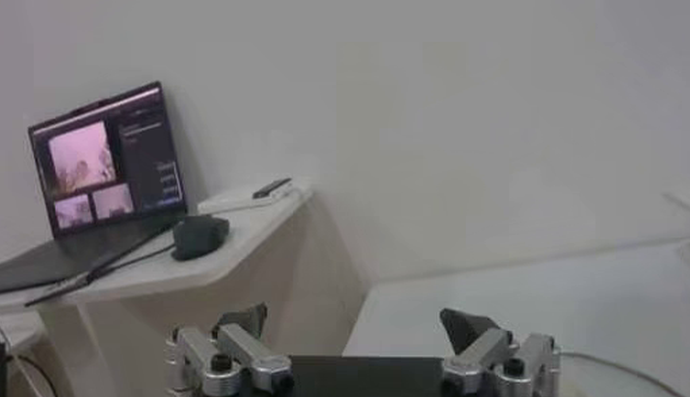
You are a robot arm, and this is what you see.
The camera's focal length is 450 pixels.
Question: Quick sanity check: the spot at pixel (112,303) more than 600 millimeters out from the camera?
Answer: Yes.

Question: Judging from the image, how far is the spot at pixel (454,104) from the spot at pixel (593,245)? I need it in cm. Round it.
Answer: Approximately 31 centimeters.

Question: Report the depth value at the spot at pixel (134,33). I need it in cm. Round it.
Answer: It's roughly 80 centimeters from the lens.

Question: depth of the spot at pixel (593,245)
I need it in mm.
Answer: It's 689 millimeters away.

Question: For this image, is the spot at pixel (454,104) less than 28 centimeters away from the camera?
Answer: No.

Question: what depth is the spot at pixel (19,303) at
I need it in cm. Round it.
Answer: 57 centimeters or so.

